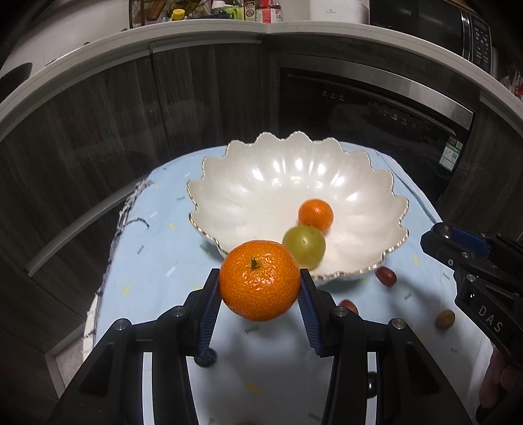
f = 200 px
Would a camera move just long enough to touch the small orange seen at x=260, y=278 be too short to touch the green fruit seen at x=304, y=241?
Yes
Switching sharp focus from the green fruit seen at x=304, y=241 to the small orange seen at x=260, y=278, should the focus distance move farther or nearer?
Nearer
